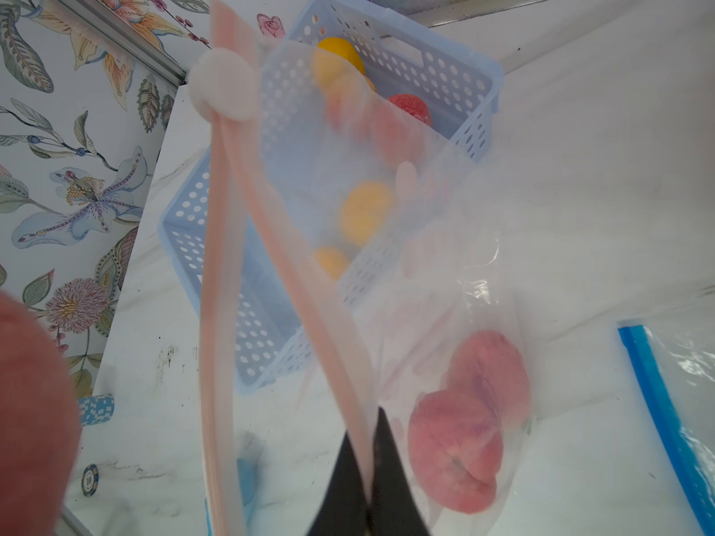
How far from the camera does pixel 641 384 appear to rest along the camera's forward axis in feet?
0.713

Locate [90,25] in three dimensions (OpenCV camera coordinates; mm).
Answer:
(-443, -375, 494)

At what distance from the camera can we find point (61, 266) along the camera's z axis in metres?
0.527

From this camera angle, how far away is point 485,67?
22.8 cm

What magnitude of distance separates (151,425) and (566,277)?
0.553 meters

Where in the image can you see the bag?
[434,288]

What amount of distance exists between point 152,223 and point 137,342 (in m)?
0.190

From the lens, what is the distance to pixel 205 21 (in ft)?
1.562

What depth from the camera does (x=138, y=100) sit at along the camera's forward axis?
1.895ft

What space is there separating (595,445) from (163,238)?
1.540ft

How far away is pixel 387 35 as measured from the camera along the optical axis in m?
0.304

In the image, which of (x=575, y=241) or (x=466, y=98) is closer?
(x=575, y=241)

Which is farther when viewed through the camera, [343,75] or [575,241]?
[343,75]

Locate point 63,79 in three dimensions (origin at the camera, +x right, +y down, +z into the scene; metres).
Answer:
(-0.474, -0.284, 0.484)

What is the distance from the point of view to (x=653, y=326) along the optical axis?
0.219m

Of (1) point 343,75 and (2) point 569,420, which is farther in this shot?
(1) point 343,75

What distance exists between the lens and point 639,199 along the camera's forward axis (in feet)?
0.768

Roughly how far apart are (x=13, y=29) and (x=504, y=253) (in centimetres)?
71.7
